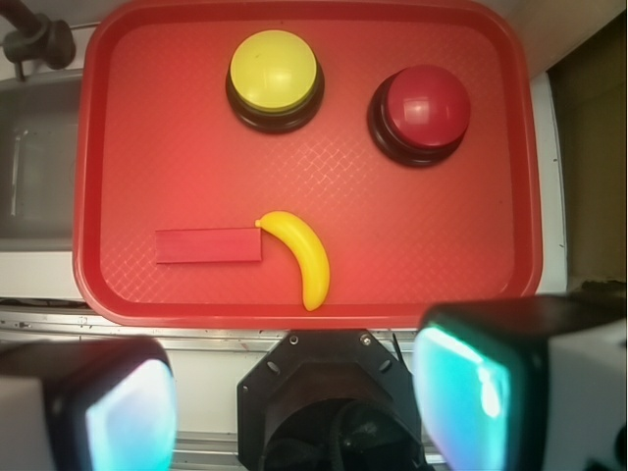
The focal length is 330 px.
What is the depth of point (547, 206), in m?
0.302
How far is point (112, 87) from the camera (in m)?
0.290
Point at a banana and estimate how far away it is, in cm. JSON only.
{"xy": [303, 258], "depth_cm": 26.7}
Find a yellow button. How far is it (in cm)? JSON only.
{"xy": [275, 71], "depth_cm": 25.3}
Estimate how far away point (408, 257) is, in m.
0.283
